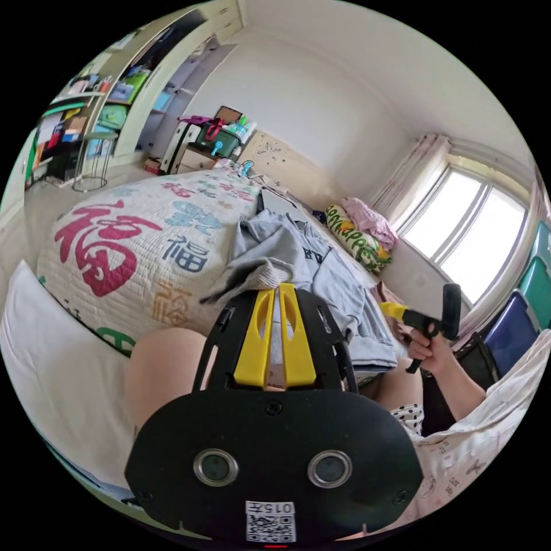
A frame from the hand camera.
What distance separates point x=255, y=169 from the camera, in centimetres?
About 228.8 cm.
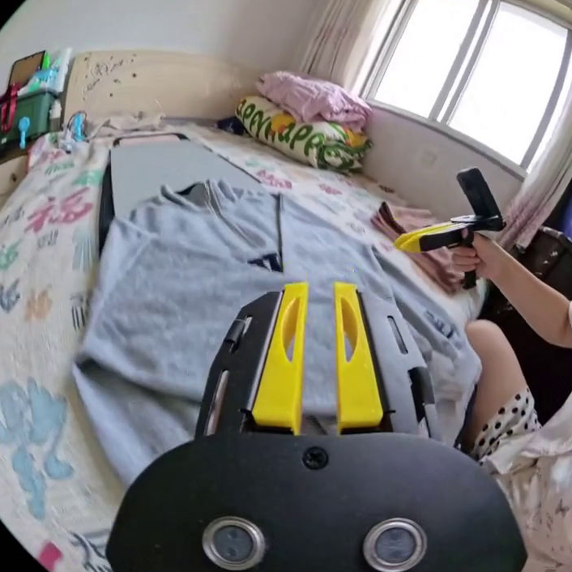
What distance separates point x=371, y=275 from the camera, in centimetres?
About 51.1 cm.
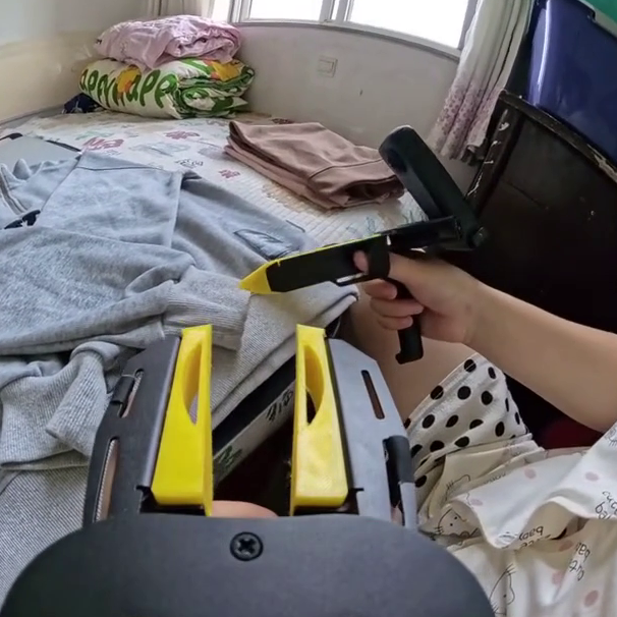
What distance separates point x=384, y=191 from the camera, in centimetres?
About 76.5 cm.
